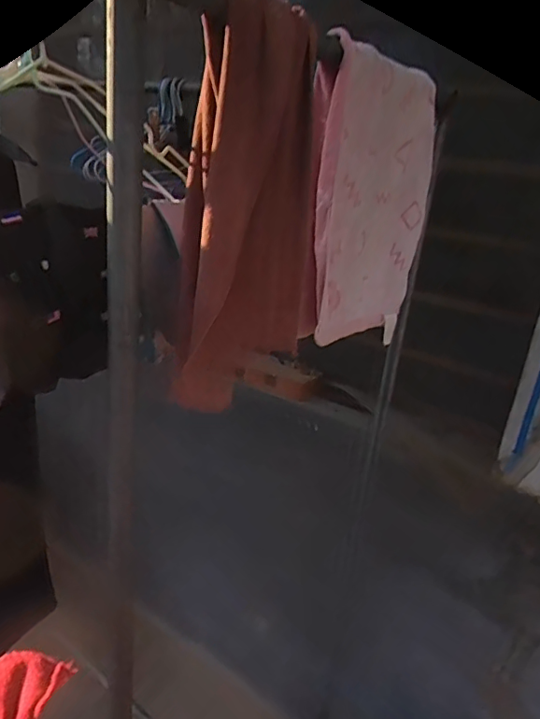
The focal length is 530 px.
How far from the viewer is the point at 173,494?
5.238ft

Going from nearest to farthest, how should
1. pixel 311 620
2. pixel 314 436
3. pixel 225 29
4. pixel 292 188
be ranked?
pixel 225 29
pixel 292 188
pixel 314 436
pixel 311 620

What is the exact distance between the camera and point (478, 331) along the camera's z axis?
111.7 cm

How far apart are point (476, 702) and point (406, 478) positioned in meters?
0.568

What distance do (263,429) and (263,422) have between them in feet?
0.081

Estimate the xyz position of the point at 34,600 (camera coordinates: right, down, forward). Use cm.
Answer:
(-47.8, 48.9, 107.5)

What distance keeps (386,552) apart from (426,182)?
88.0 cm

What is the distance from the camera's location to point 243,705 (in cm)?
170.1

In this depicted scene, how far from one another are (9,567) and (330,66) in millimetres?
1024

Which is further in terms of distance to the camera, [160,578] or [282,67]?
[160,578]

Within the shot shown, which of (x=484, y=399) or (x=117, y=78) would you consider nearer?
(x=117, y=78)

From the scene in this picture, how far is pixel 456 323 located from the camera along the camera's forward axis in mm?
1163

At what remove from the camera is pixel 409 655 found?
4.344ft

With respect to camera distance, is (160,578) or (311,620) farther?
(160,578)

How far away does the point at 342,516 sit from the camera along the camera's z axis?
4.367 feet

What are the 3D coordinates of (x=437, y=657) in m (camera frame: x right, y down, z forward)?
(0.400, 0.712, 1.265)

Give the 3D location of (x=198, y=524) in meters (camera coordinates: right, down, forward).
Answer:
(-0.216, 0.499, 1.604)

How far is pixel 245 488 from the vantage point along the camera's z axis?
1485 millimetres

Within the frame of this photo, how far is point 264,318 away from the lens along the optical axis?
1.849 ft

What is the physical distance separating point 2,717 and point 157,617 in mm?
1620

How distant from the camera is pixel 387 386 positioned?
3.283ft

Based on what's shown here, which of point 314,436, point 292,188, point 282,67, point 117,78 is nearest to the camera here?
point 117,78

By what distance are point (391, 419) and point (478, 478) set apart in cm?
20.6
